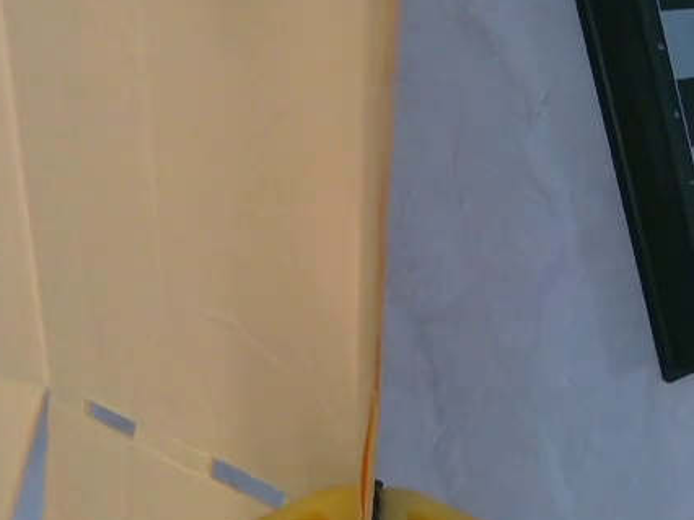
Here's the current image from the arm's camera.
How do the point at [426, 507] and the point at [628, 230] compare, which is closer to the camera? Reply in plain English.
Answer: Of the point at [426, 507] and the point at [628, 230], the camera is closer to the point at [426, 507].
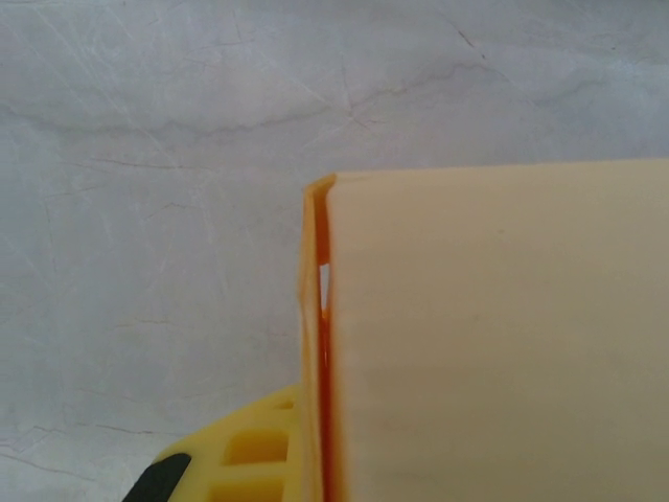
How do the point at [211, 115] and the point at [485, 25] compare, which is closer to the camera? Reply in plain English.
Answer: Of the point at [211, 115] and the point at [485, 25], the camera is closer to the point at [211, 115].
